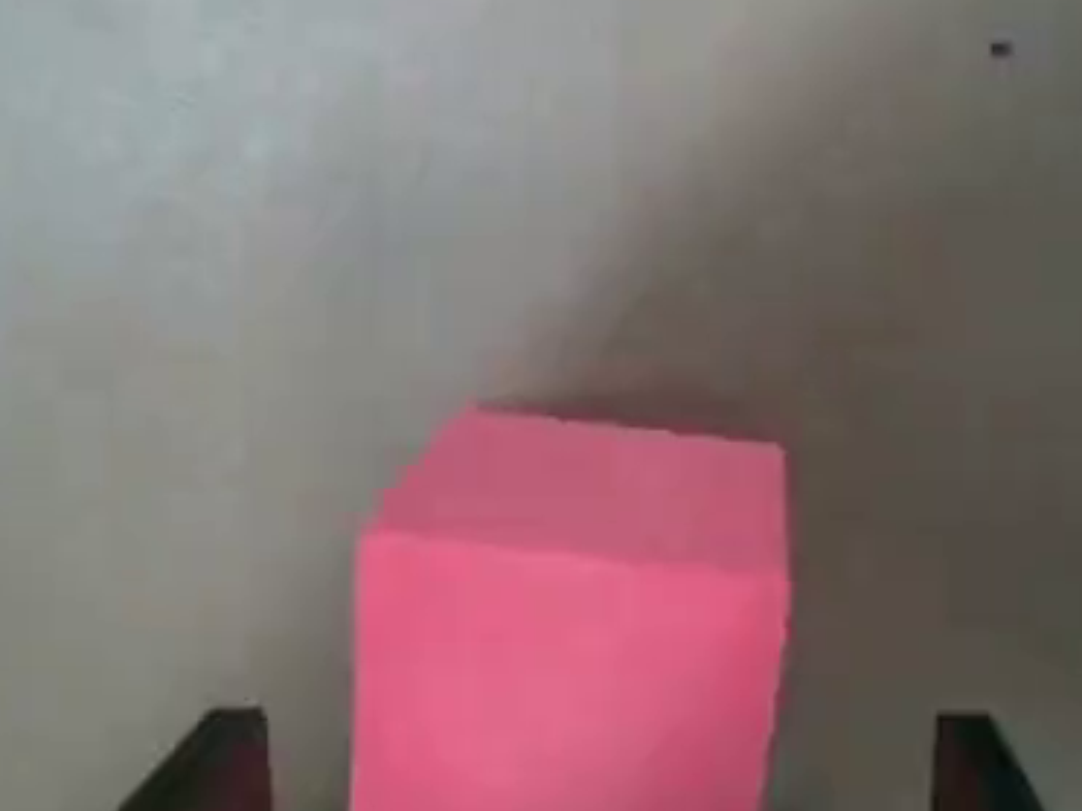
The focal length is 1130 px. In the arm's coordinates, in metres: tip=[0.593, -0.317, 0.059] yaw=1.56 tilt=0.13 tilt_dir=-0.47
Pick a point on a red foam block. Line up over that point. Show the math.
Red foam block: pixel (559, 684)
Spot straight below the gripper: (608, 730)
Error right in the picture ≈ -0.005 m
Error up in the picture ≈ 0.011 m
Picture right, in the arm's axes = (cos(yaw), sin(yaw)) = (cos(1.56), sin(1.56)) = (0.011, 1.000)
Picture up, in the arm's axes = (-sin(yaw), cos(yaw)) = (-1.000, 0.011)
Move = error right × picture right + error up × picture up = -0.005 × (0.011, 1.000) + 0.011 × (-1.000, 0.011) = (-0.011, -0.005) m
Goal = tip + move = (0.593, -0.317) + (-0.011, -0.005) = (0.582, -0.322) m
Distance to move = √((-0.011)² + (-0.005)²) = 0.012 m
Lined up already (within 0.02 m)? 0.012 < 0.02, so yes
